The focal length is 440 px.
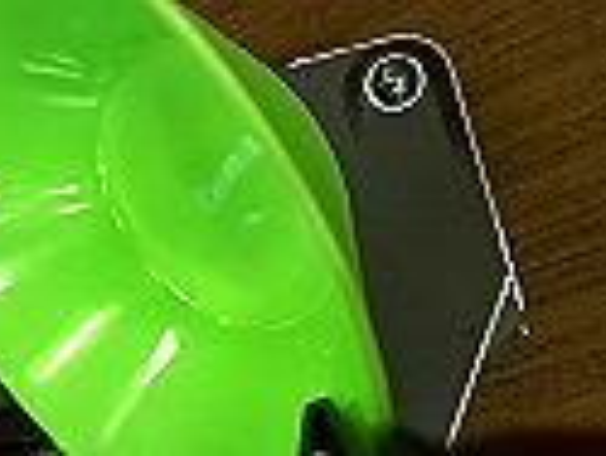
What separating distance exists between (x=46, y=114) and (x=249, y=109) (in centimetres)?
11.6

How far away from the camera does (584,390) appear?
502 mm

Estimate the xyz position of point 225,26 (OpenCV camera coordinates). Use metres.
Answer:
(-0.099, -0.257, 0.552)

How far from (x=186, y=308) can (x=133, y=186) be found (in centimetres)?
5.7

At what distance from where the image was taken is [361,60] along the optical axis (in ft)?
1.533

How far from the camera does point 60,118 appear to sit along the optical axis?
168 millimetres

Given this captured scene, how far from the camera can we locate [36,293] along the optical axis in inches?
6.87

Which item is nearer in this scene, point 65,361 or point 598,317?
point 65,361

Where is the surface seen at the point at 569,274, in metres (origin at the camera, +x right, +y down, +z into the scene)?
(0.279, 0.049, 0.483)

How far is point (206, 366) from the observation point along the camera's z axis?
180 millimetres

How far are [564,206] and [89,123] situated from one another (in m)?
0.480

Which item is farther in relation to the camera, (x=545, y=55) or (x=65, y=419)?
(x=545, y=55)

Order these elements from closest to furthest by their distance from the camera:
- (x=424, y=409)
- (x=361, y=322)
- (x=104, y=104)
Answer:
(x=361, y=322)
(x=104, y=104)
(x=424, y=409)

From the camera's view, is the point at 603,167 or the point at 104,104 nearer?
the point at 104,104

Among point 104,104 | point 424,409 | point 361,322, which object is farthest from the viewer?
point 424,409

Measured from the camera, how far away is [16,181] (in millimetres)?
171

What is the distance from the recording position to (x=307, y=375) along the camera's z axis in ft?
0.520

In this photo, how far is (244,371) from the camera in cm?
17.4

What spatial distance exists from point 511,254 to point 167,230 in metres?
0.383

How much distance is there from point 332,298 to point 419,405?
1.067 ft

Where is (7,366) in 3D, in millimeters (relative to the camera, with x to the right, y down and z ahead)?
(-121, 57, 170)

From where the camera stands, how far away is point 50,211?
0.177 metres

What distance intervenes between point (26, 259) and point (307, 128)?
134 mm
